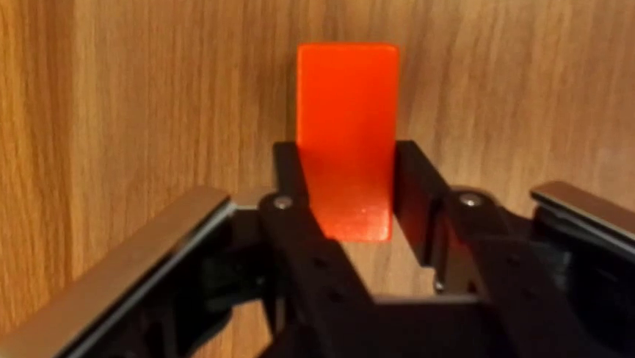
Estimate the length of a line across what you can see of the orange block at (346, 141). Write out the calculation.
True size: about 3.0 cm
Edge pixels: (296, 140), (394, 142)
Size in pixels = sqrt((394 - 296)^2 + (142 - 140)^2) = 98 px
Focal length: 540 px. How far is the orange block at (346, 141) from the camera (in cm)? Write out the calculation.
Distance = focal length * true size / size in pixels = 540 * 3.0 / 98 = 16.5 cm
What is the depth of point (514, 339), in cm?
7.7
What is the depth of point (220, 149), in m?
0.244
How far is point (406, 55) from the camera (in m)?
0.226
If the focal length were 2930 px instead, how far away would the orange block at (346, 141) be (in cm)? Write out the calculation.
Distance = focal length * true size / size in pixels = 2930 * 3.0 / 98 = 89.7 cm
